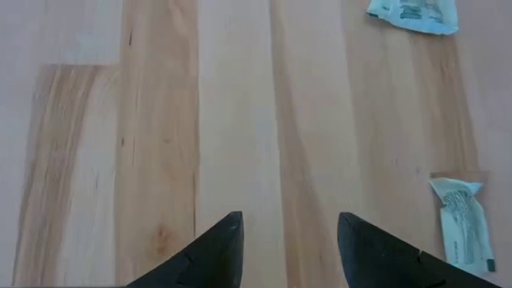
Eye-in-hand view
Checking alignment with the paper at (422, 15): does the arm go left or right? Answer: Relative to the end effector, the paper at (422, 15) falls on the right.
How far is the paper at (422, 15) beyond where the jaws currently end, along the gripper axis (cm)? Answer: In the gripper's forward direction, the gap from the tips to the paper at (422, 15) measures 12.1 cm.
Report the paper at (422, 15)'s offset above or below the gripper's aim line in the gripper frame. In cm, please. Answer: The up/down offset of the paper at (422, 15) from the tool axis, in the gripper's frame, is 8.4 cm up.
